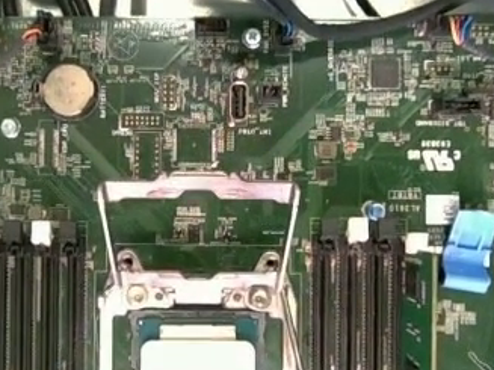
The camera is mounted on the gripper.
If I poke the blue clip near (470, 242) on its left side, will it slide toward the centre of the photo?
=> no
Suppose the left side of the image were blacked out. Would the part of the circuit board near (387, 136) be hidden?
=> no
